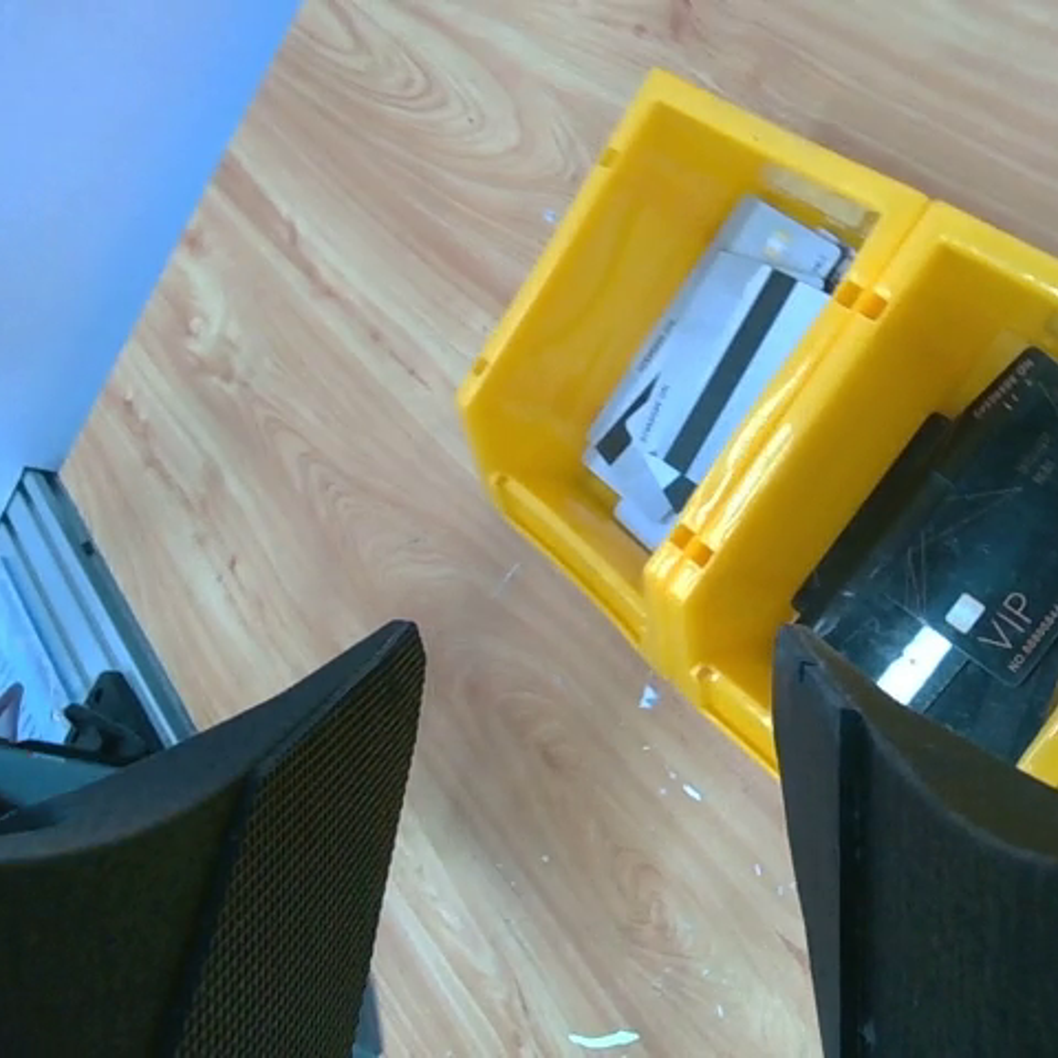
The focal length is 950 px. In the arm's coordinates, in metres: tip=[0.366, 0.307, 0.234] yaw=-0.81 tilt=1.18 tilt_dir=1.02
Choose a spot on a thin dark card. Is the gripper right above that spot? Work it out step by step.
Thin dark card: pixel (1050, 486)
Spot straight below the gripper: (941, 703)
Gap right in the image ≈ 0.044 m
Gap up in the image ≈ 0.066 m
Image right, in the arm's axes = (cos(yaw), sin(yaw)) = (cos(-0.81), sin(-0.81)) = (0.689, -0.724)
Image up, in the arm's axes = (-sin(yaw), cos(yaw)) = (0.724, 0.689)
Move = gap right × image right + gap up × image up = 0.044 × (0.689, -0.724) + 0.066 × (0.724, 0.689) = (0.078, 0.014) m
New position = tip + move = (0.366, 0.307) + (0.078, 0.014) = (0.444, 0.321) m
Distance to move = √(0.078² + 0.014²) = 0.079 m
Lined up (within 0.02 m)? 0.079 ≥ 0.02, so no
